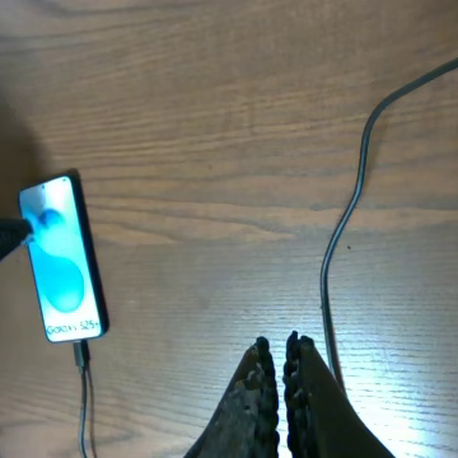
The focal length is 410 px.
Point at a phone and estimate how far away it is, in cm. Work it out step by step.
Pixel: (50, 201)
Edges: (47, 179), (79, 339)
Size in pixels = sqrt((79 - 47)^2 + (339 - 179)^2) = 163 px
Actual size: about 15.6 cm
Distance from the camera = focal length * actual size / size in pixels = 410 * 15.6 / 163 = 39.2 cm
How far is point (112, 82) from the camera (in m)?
0.374
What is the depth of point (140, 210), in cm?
37.1
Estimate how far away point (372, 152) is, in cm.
30.2
